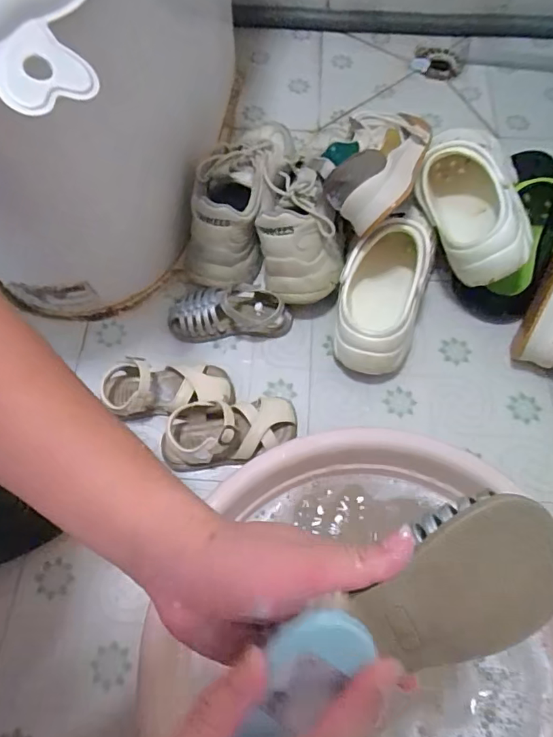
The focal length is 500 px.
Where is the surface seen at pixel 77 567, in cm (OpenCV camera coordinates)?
(-21.4, 21.4, 53.8)

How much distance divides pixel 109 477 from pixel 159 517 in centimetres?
3.5

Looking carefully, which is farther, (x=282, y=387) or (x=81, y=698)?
(x=282, y=387)

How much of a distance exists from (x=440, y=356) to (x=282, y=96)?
0.564m

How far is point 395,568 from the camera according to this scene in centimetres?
25.6

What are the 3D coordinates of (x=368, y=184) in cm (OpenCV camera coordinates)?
(10.0, -19.8, 53.9)

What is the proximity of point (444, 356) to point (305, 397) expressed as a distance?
0.191 meters

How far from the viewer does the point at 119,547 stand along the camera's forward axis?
266 millimetres

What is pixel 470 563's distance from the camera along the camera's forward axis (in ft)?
0.826

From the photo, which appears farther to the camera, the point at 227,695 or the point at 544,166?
the point at 544,166

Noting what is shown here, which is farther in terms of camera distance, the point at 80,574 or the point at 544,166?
the point at 544,166

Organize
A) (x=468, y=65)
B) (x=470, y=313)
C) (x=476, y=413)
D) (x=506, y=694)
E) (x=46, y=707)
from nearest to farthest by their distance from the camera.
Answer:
(x=506, y=694), (x=46, y=707), (x=476, y=413), (x=470, y=313), (x=468, y=65)

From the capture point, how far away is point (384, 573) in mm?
255

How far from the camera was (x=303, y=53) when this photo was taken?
91.9cm

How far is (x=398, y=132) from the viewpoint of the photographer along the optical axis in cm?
62.4

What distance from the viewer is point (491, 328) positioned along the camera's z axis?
26.56 inches

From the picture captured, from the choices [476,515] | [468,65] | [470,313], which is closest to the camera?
[476,515]

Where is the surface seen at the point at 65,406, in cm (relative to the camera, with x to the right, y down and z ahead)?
(-11.7, 2.1, 27.7)

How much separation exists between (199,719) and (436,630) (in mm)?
124

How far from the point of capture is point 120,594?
528mm

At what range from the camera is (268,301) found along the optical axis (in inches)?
26.26

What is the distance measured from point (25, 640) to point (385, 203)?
0.588m

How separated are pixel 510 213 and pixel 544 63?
544mm
